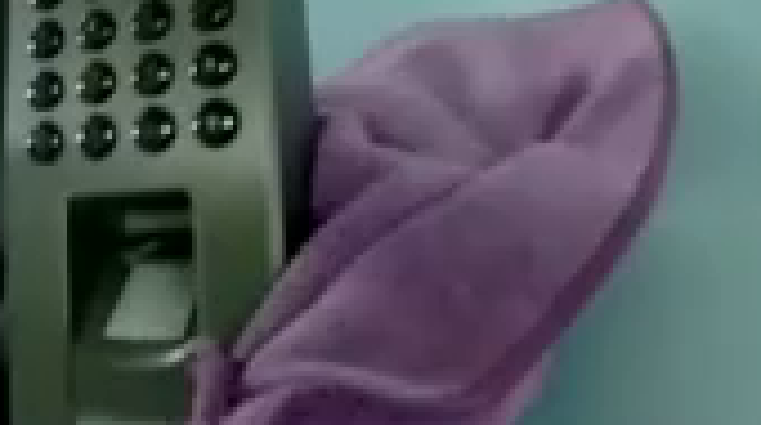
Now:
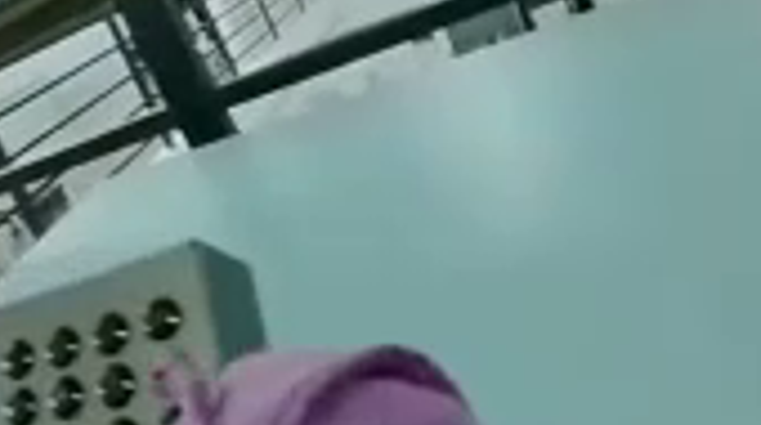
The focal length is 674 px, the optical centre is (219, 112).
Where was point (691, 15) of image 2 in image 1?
out of view
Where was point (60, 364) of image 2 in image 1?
out of view
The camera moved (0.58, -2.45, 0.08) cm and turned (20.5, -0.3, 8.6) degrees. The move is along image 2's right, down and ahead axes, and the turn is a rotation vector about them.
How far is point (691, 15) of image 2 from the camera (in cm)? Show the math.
Match in image 1: out of view, so can't triangulate
Depth: about 45.2 cm
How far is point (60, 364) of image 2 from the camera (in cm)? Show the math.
Match in image 1: out of view, so can't triangulate
Depth: about 15.0 cm
